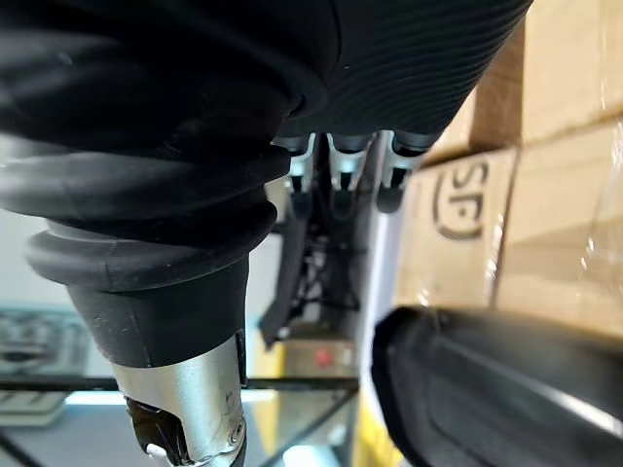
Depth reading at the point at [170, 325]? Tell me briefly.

65 millimeters or so.

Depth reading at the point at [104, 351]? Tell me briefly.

69 millimeters or so.

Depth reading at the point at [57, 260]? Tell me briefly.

54 millimeters or so.

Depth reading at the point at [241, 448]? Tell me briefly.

96 millimeters or so.

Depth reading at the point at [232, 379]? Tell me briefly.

82 millimeters or so.

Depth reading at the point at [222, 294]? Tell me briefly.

67 millimeters or so.

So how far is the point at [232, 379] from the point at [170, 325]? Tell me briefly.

~28 millimeters

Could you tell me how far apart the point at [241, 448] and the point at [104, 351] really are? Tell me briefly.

About 56 millimeters apart.

